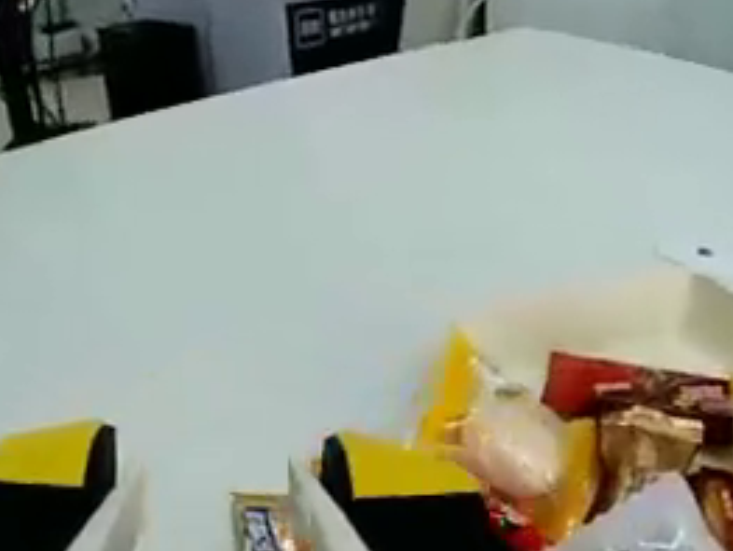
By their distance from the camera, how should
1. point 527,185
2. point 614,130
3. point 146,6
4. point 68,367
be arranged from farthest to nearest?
point 146,6
point 614,130
point 527,185
point 68,367

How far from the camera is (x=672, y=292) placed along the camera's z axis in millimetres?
245

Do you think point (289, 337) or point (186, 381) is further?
point (289, 337)

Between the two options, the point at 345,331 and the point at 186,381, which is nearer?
the point at 186,381

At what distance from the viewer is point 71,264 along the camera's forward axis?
305 millimetres

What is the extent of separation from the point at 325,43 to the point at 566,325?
2.041 meters

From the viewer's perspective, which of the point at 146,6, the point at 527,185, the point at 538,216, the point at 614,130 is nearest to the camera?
the point at 538,216

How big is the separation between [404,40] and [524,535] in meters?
2.307

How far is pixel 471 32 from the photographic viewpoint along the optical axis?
2484 mm

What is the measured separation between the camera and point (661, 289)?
0.246 meters

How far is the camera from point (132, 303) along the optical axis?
0.279 metres

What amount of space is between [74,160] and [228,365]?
0.288 meters

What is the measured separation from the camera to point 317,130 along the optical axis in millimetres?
499

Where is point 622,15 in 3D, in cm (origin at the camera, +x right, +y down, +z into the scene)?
(111.6, -98.0, 210.9)

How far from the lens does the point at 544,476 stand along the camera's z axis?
17.2 centimetres

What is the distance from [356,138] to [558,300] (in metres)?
0.284

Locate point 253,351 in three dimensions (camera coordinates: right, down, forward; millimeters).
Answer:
(-49, 34, 256)

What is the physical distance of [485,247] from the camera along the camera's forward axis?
336 mm

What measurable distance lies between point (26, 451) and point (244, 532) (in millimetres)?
99

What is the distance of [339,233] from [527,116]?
288 mm

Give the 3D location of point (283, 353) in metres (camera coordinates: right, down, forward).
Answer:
(-0.035, 0.034, 0.255)

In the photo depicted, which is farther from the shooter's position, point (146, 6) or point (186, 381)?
point (146, 6)

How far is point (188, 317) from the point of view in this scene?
27.4cm
